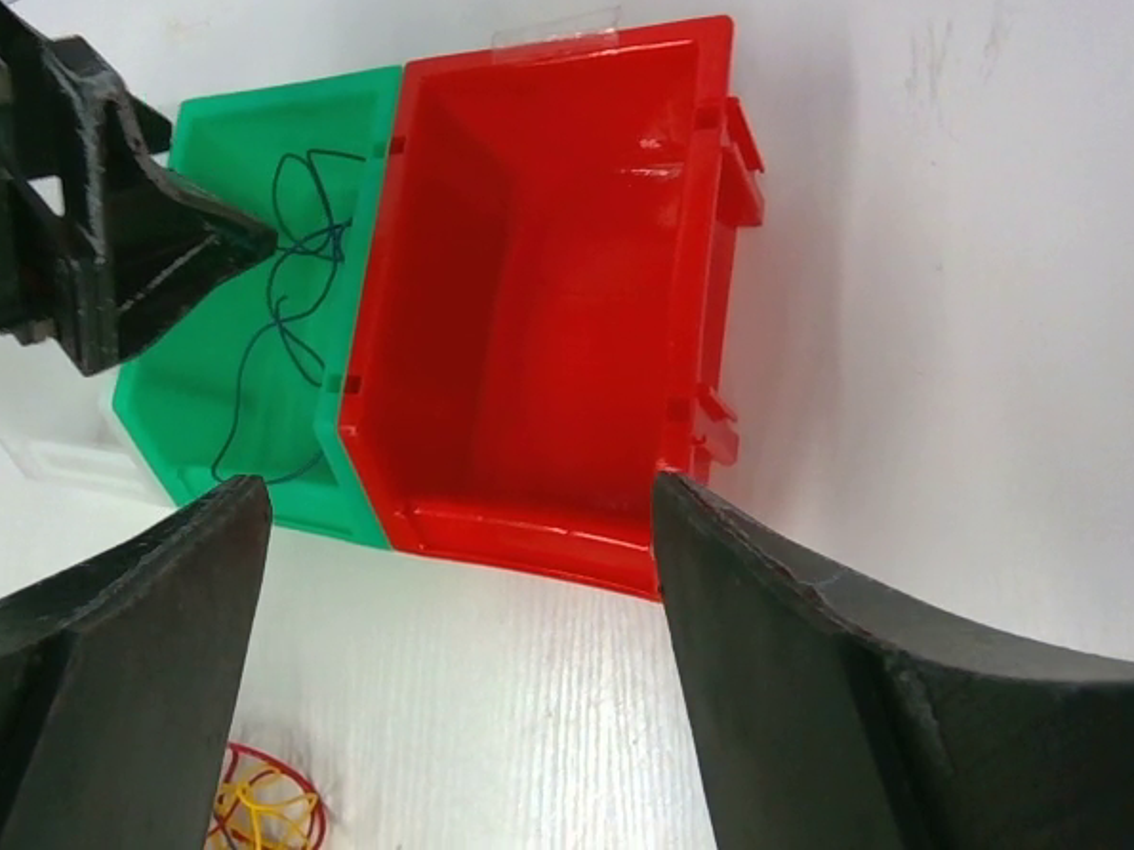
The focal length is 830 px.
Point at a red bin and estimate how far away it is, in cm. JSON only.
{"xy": [570, 191], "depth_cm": 34.8}
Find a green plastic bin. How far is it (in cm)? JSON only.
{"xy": [317, 121], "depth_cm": 34.4}
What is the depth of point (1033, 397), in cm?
25.7
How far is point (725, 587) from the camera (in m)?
0.106
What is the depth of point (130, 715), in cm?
8.8
